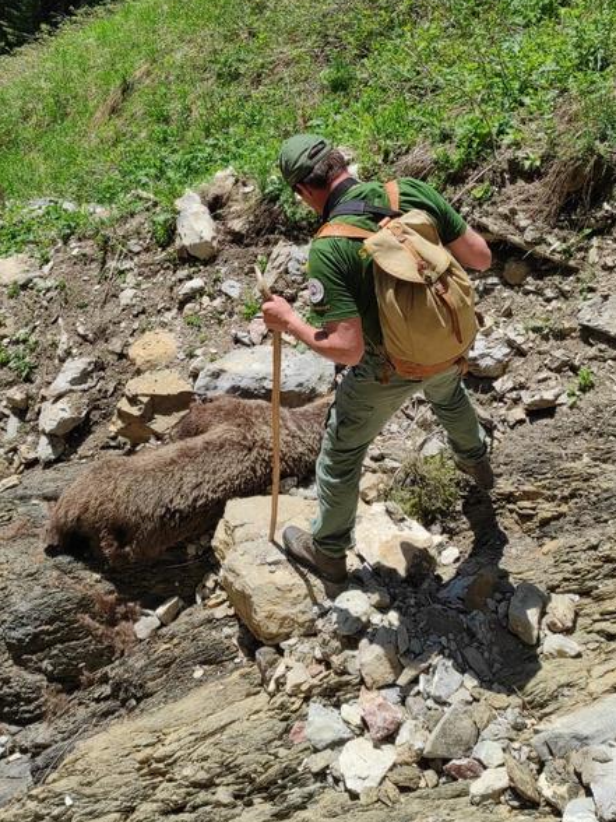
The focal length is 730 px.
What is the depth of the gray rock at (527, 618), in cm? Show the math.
Edges: (533, 585), (521, 643)
Real size ≈ 24.9 cm
Size in the image = √((533 − 521)² + (643 − 585)²) = 59 px
Distance from the camera = focal length × real size / size in the image = 730 × 24.9 / 59 = 308.1 cm
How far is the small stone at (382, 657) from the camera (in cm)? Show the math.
Edges: (379, 626), (379, 689)
Real size ≈ 26.9 cm
Size in the image = 689 − 626 = 63 px
Distance from the camera = focal length × real size / size in the image = 730 × 26.9 / 63 = 311.7 cm
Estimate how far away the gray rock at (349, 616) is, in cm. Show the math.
Edges: (352, 589), (352, 637)
Real size ≈ 22.1 cm
Size in the image = 637 − 589 = 48 px
Distance from the camera = focal length × real size / size in the image = 730 × 22.1 / 48 = 336.1 cm
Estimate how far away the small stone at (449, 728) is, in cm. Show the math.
Edges: (469, 704), (437, 760)
Real size ≈ 24.1 cm
Size in the image = √((469 − 437)² + (760 − 704)²) = 64 px
Distance from the camera = focal length × real size / size in the image = 730 × 24.1 / 64 = 274.9 cm
